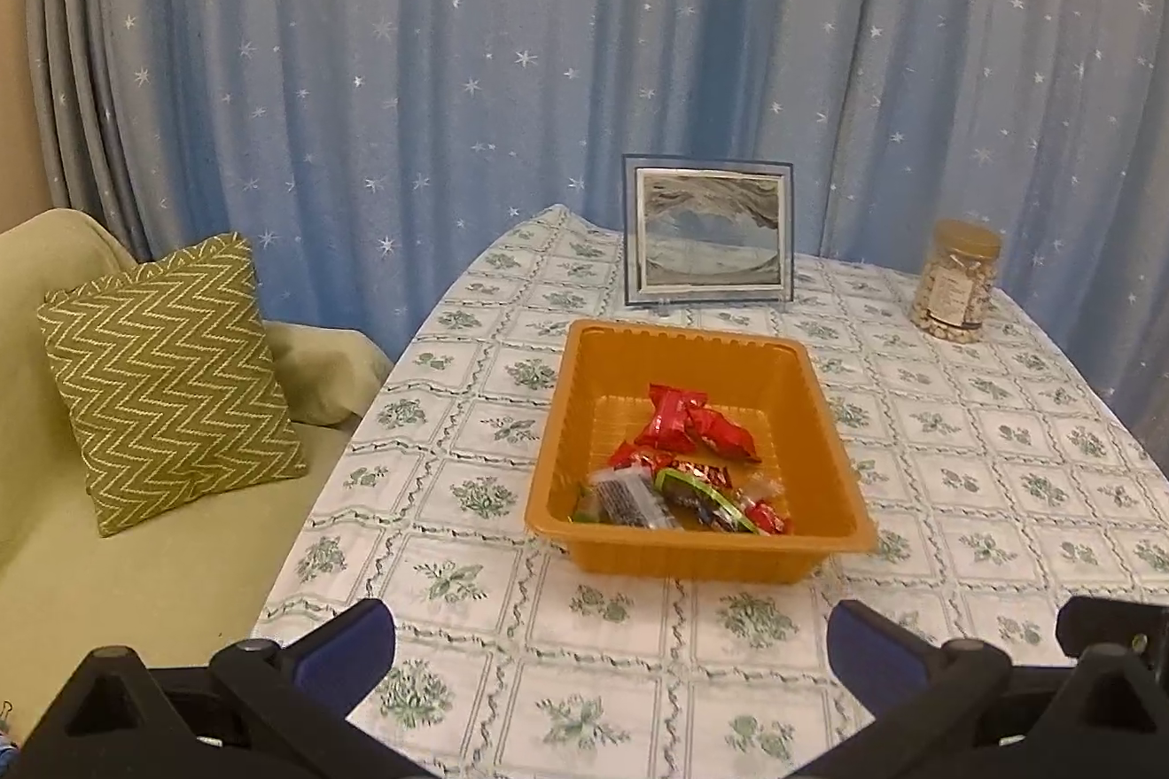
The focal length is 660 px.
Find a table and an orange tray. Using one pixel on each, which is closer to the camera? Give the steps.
Table: pixel (985, 452), depth ≈ 56.5 cm
Orange tray: pixel (701, 554), depth ≈ 39.9 cm
Depths: 39.9 < 56.5
Closer: orange tray
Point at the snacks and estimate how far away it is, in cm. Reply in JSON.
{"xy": [683, 465], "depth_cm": 49.4}
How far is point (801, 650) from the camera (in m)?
0.39
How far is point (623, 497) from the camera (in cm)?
46.1
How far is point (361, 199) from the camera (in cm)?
98.8
